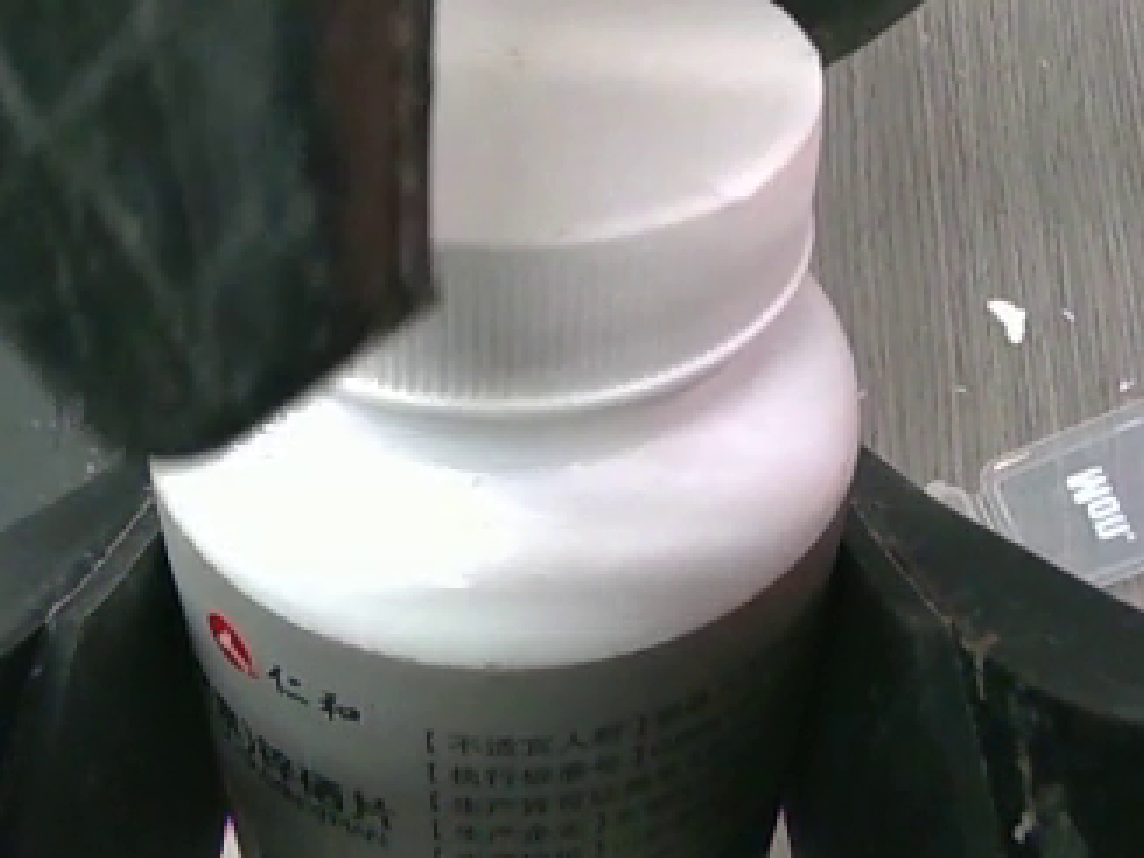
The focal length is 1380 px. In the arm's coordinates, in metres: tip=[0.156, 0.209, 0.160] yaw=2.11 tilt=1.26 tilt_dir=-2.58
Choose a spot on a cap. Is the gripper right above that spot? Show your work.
Cap: at (627, 99)
Where the gripper would land: (506, 418)
Error right in the image ~ 0.013 m
Error up in the image ~ 0.000 m
Image right, in the arm's axes = (cos(yaw), sin(yaw)) = (cos(2.11), sin(2.11)) = (-0.513, 0.858)
Image up, in the arm's axes = (-sin(yaw), cos(yaw)) = (-0.858, -0.513)
Move = error right * image right + error up * image up = 0.013 * (-0.513, 0.858) + 0.000 * (-0.858, -0.513) = (-0.007, 0.011) m
Goal = tip + move = (0.156, 0.209) + (-0.007, 0.011) = (0.149, 0.220) m
Distance to move = sqrt((-0.007)**2 + 0.011**2) = 0.013 m
Lined up (within 0.02 m)? 0.013 < 0.02, so yes
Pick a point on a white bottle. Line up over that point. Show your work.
White bottle: at (502, 586)
Where the gripper would land: (506, 418)
Error right in the image ~ 0.005 m
Error up in the image ~ -0.027 m
Image right, in the arm's axes = (cos(yaw), sin(yaw)) = (cos(2.11), sin(2.11)) = (-0.513, 0.858)
Image up, in the arm's axes = (-sin(yaw), cos(yaw)) = (-0.858, -0.513)
Move = error right * image right + error up * image up = 0.005 * (-0.513, 0.858) + (-0.027) * (-0.858, -0.513) = (0.021, 0.018) m
Goal = tip + move = (0.156, 0.209) + (0.021, 0.018) = (0.177, 0.227) m
Distance to move = sqrt(0.021**2 + 0.018**2) = 0.028 m
Lined up before moving (within 0.02 m)? 0.028 >= 0.02, so no
